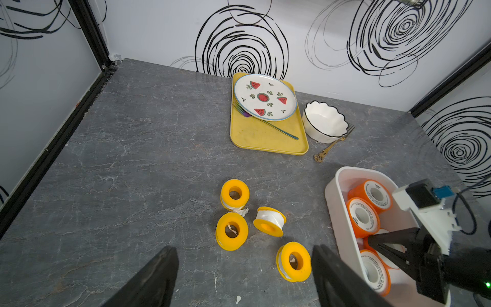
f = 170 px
How far are the gripper fingertips from the storage box located at (331,193) (cm)?

~34.8 cm.

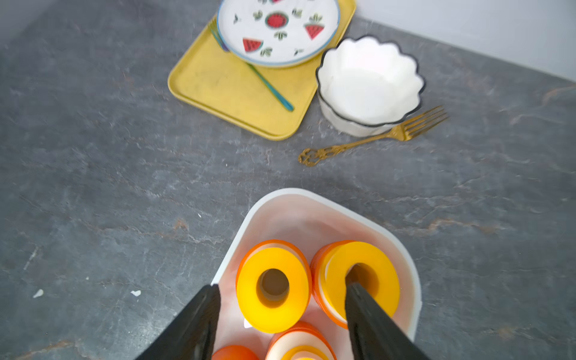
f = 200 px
How far are the gripper fingertips from the gold fork (cm)?

~25.1 cm.

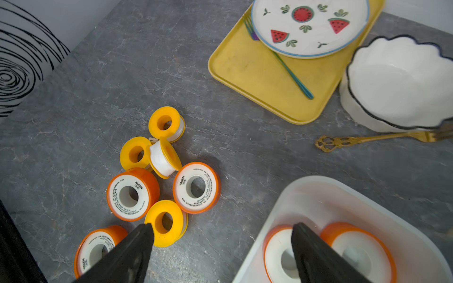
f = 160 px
How far are the gripper fingertips from the yellow tray located at (257,73) (cm)?

~27.4 cm.

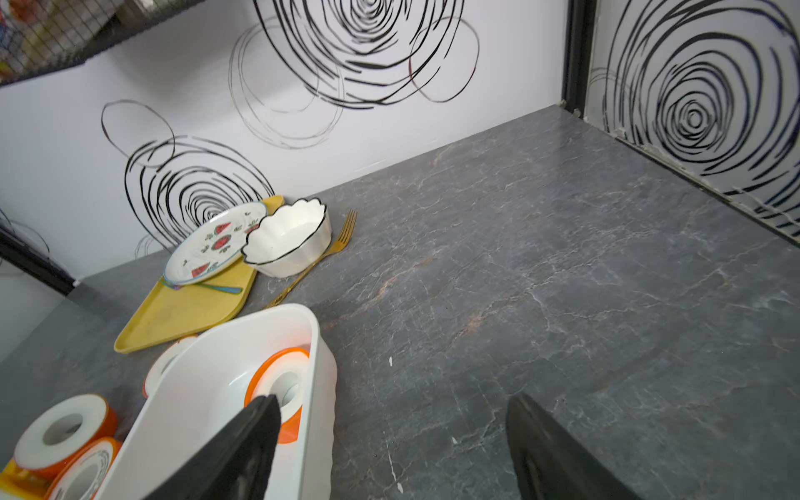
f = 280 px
How far are the gripper fingertips from the white storage box located at (207,390) (cm)?

~28.3 cm.

